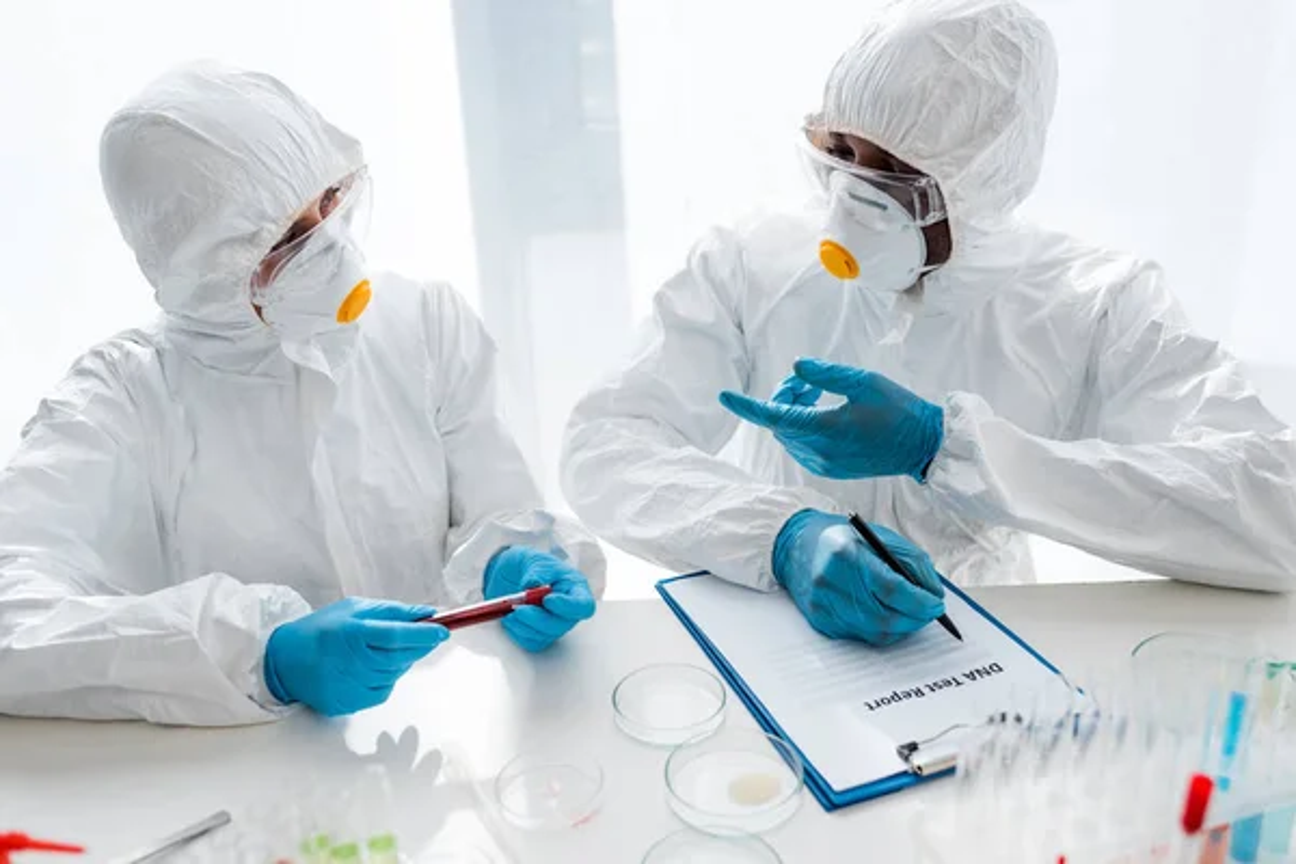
The span of the blue latex glove seen at (x=849, y=424) from edge to edge is 0.089 m.
A gripper closing on the white respirator mask seen at (x=873, y=221) needs an opening of about 0.117 m.
The estimate for the length of the blue clipboard seen at (x=774, y=729) is 0.258 m.
For the clear petri dish lid seen at (x=735, y=780) versus the clear goggle lens seen at (x=880, y=180), the deeper object is the clear goggle lens.
Width-wise, the clear petri dish lid seen at (x=735, y=780) comes in at 0.089 m.
